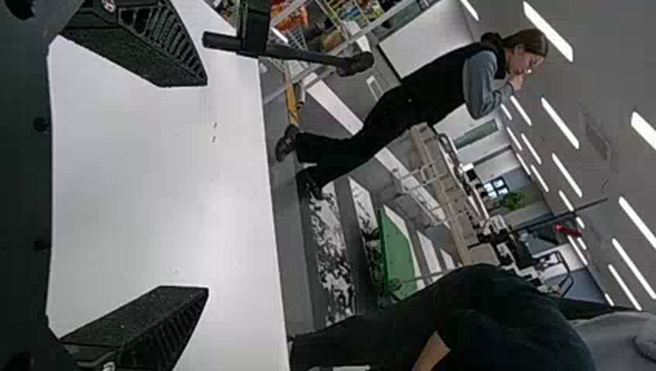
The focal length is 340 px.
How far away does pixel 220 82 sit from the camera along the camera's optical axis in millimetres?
709

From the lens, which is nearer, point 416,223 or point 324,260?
point 324,260

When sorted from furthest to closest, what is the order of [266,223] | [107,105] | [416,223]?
[416,223] → [266,223] → [107,105]

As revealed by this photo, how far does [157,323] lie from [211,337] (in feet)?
1.062

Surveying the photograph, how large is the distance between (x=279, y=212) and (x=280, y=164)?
1.350ft

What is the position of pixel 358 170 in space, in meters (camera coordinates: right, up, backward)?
(0.262, 0.140, -3.550)

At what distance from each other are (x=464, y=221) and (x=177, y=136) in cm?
602.9

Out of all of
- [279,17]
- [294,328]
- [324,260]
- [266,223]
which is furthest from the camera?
[324,260]

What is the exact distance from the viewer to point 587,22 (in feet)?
11.883

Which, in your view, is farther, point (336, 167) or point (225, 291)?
point (336, 167)

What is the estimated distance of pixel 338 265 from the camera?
231.1cm

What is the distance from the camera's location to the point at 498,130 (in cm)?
652.7

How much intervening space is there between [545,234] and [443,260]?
2.163 metres

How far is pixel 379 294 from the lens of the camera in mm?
2649

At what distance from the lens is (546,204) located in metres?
6.388

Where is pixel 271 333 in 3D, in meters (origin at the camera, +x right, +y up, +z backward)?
(-0.094, -0.226, -0.508)

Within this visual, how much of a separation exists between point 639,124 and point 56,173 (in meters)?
4.776

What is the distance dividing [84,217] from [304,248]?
173.9cm

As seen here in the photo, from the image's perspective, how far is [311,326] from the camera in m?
1.774

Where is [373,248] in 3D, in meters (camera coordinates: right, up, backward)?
(0.356, -0.567, -2.973)

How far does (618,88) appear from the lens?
3688 mm

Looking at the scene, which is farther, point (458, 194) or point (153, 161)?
point (458, 194)

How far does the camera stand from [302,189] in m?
2.378
